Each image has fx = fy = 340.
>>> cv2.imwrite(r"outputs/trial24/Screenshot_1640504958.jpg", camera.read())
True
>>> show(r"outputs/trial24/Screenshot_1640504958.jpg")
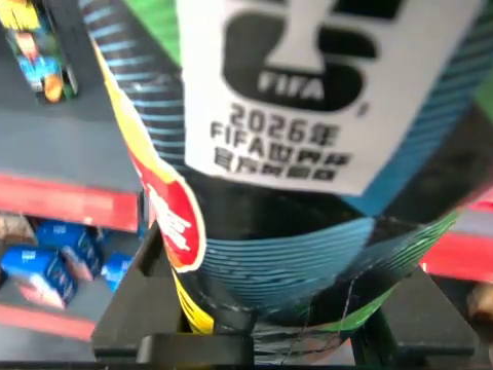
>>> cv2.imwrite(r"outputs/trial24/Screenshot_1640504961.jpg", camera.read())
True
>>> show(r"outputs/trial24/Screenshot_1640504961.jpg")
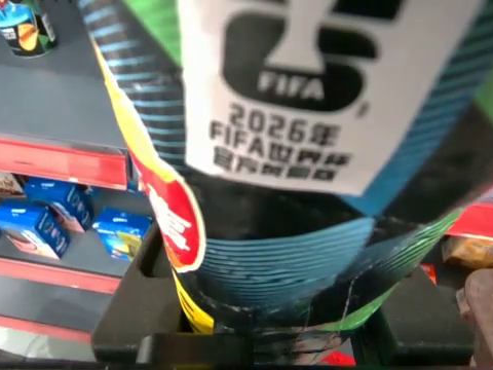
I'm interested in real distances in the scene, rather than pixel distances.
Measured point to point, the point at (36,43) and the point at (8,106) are 5 inches apart.
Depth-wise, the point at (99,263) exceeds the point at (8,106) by 11 inches.
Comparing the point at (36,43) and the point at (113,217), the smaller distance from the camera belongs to the point at (36,43).
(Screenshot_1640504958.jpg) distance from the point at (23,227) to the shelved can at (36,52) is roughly 18 inches
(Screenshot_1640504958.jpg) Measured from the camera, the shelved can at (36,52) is 18 inches away.
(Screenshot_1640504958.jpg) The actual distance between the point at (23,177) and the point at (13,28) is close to 8 inches.
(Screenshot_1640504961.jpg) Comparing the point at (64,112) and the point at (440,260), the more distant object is the point at (440,260).
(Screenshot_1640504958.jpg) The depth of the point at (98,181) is 16 inches.
